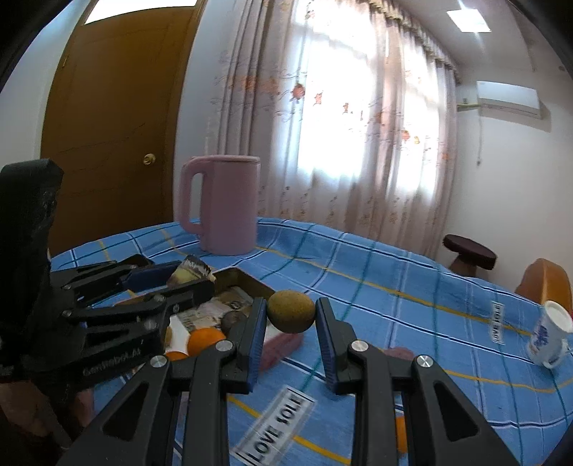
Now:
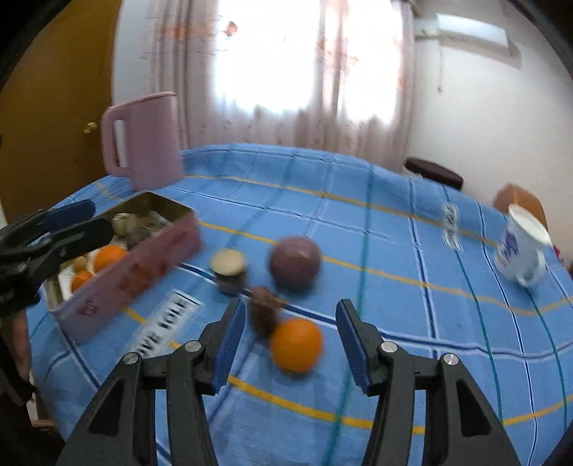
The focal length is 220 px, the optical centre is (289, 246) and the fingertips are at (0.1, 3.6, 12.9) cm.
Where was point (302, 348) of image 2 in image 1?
[401, 436]
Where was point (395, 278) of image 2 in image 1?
[458, 374]
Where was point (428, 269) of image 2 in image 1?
[480, 364]
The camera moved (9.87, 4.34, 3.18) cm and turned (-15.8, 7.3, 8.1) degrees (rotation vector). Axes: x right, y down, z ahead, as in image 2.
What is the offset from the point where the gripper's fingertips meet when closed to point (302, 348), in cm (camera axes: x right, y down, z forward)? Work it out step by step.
Match in image 1: (401, 436)
Lens distortion: too large to triangulate
Estimated depth ≈ 13.2 cm
Right of the camera ≈ 0.9 cm
Down from the camera ≈ 6.6 cm
From the fingertips = (right, down, depth) − fingertips = (0.9, 6.6, 13.2) − (0.1, 3.6, 12.9) = (0.8, 3.0, 0.3) cm
Between the fingers? no
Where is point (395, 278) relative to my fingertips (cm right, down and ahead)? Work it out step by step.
Match in image 1: (458, 374)
Lens distortion: too large to triangulate
Estimated depth ≈ 22.1 cm
Right of the camera ≈ 11.8 cm
Down from the camera ≈ 3.5 cm
From the fingertips = (right, down, depth) − fingertips = (11.8, 3.5, 22.1) − (0.1, 3.6, 12.9) = (11.7, -0.1, 9.2) cm
Between the fingers? no
